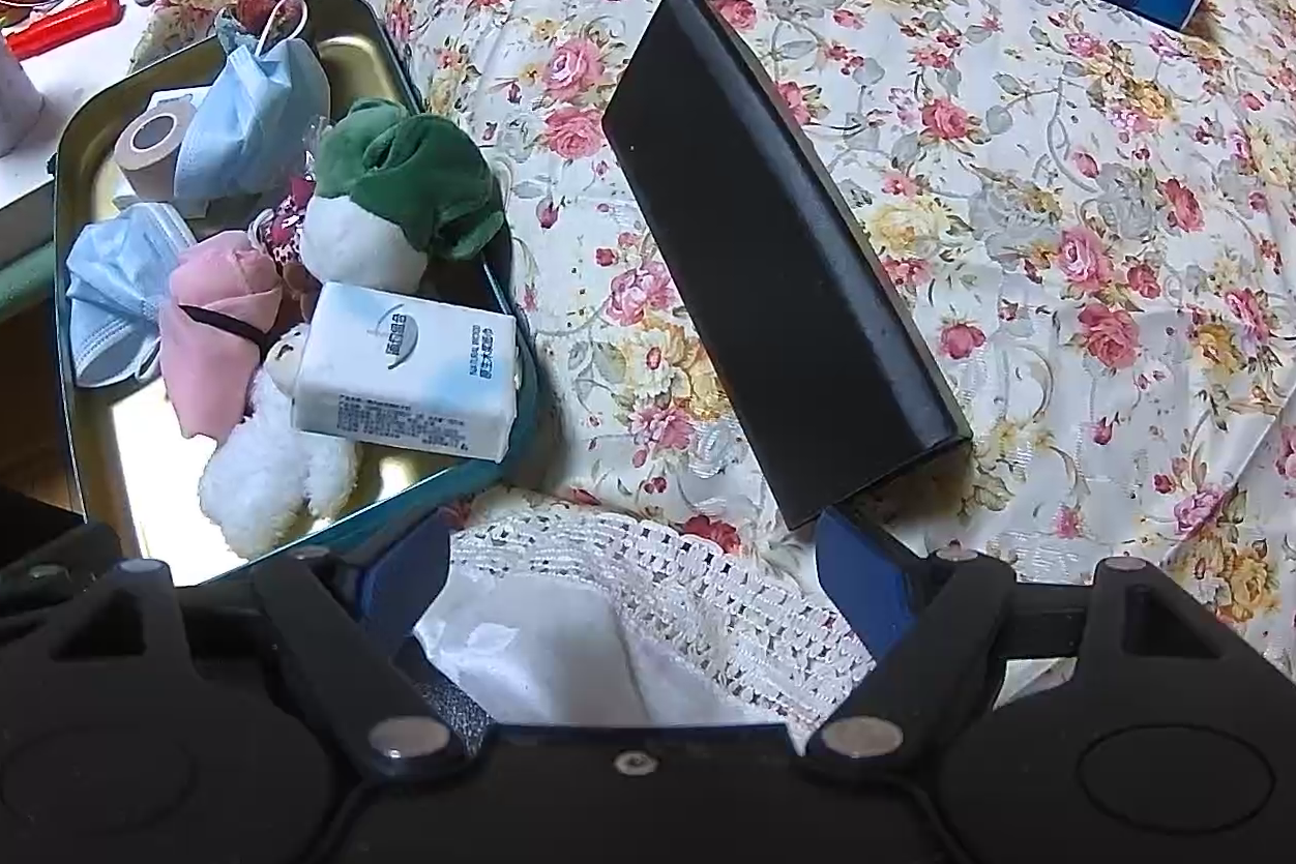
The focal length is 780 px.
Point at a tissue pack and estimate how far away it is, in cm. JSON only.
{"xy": [404, 382], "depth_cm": 23.4}
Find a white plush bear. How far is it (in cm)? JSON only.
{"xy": [264, 465], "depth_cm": 27.0}
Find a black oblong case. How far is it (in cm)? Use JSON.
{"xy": [776, 289], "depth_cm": 21.4}
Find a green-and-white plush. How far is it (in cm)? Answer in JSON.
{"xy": [404, 201], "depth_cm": 26.8}
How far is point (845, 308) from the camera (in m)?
0.19
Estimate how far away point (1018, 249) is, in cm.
25.3
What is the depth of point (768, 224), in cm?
21.1
